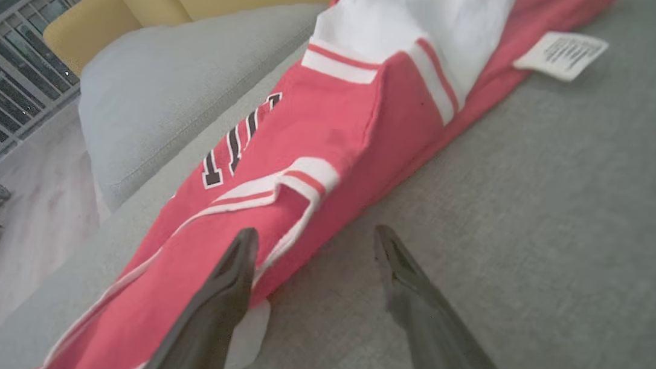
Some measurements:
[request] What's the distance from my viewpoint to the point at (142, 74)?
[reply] 708 mm.
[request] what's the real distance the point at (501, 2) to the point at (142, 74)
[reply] 803 mm.
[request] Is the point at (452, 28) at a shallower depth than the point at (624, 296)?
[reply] No.
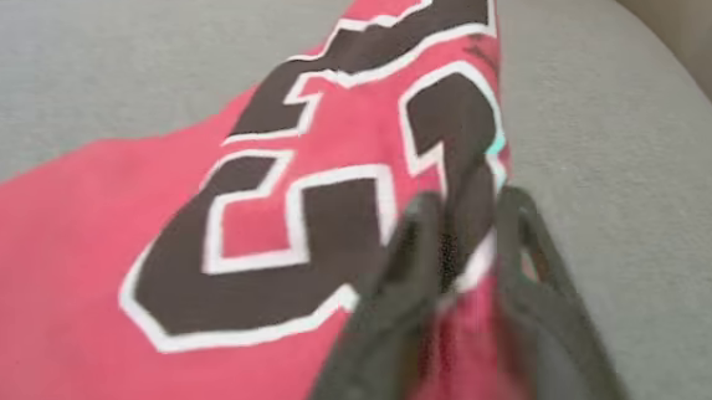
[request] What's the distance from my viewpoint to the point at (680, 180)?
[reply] 331 mm.
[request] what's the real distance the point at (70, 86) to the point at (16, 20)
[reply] 87 mm.
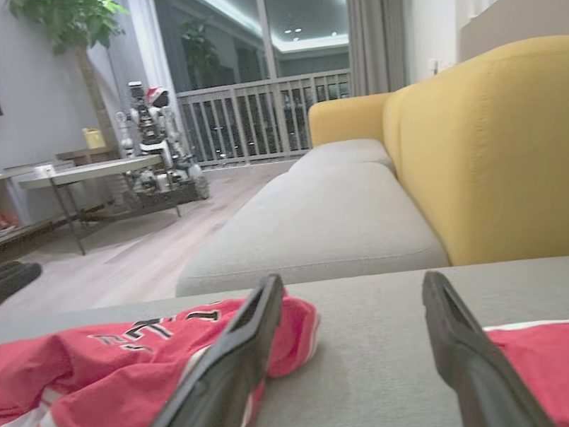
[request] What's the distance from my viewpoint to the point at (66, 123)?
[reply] 3196 mm.
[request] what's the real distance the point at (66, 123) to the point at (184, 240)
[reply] 1864 mm.
